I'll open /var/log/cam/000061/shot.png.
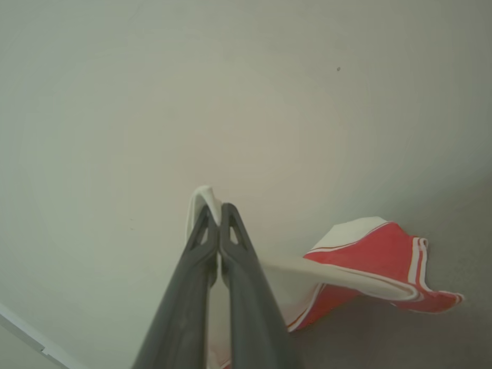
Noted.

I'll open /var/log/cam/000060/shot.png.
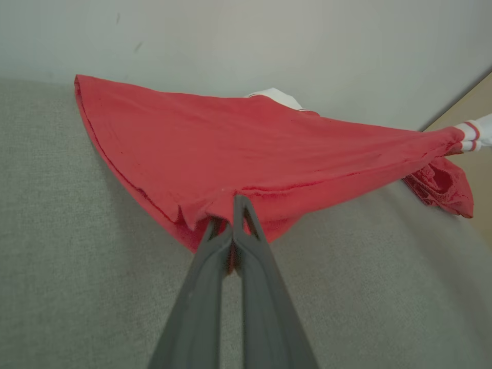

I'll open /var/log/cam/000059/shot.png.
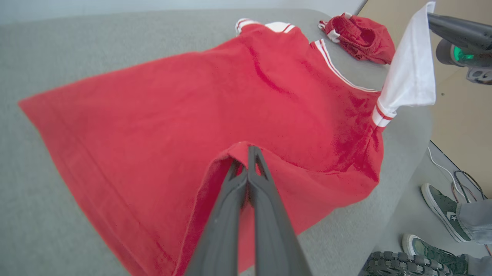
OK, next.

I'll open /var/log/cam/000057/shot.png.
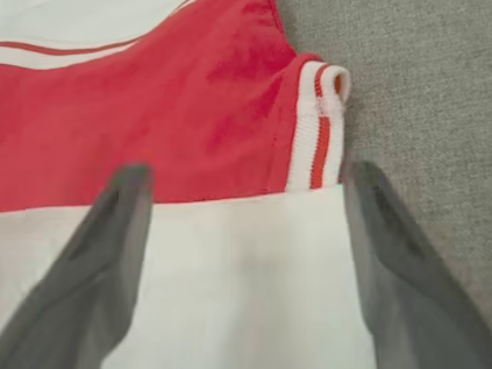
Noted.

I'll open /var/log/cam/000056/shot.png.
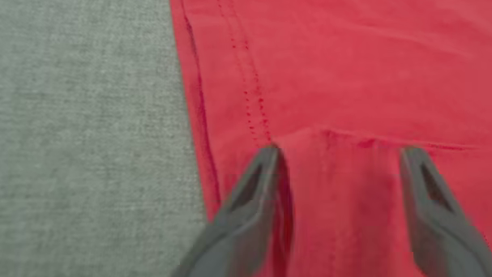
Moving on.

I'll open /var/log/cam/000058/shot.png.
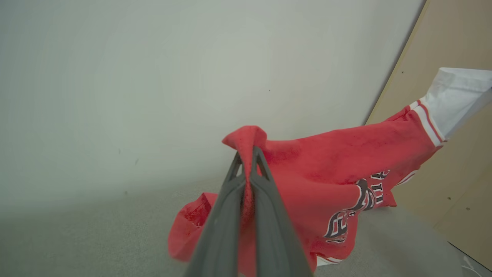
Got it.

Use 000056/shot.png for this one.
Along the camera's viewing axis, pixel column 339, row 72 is 13.7cm out.
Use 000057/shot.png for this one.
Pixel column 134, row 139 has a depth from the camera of 18.0cm.
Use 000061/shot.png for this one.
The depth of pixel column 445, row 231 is 28.5cm.
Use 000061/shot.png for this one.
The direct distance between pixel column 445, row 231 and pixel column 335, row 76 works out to 24.9cm.
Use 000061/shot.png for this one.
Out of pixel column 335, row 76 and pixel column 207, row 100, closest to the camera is pixel column 335, row 76.
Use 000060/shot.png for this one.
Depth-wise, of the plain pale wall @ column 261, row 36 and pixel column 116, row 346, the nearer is pixel column 116, row 346.
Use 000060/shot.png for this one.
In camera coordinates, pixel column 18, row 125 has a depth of 20.6cm.
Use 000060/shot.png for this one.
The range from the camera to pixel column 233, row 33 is 40.6cm.
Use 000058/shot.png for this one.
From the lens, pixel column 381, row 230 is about 46.9cm away.
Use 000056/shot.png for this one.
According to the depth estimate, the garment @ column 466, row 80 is 14.9cm from the camera.
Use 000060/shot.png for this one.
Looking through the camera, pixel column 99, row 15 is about 29.6cm away.
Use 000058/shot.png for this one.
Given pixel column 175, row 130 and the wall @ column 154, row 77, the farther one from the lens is pixel column 175, row 130.
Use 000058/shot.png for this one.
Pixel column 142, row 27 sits 31.8cm from the camera.
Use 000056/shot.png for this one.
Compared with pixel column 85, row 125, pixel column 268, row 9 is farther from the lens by 3.8cm.
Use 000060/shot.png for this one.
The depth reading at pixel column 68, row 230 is 16.7cm.
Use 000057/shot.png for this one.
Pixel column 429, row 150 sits 14.4cm from the camera.
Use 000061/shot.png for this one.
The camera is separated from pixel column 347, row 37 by 37.5cm.
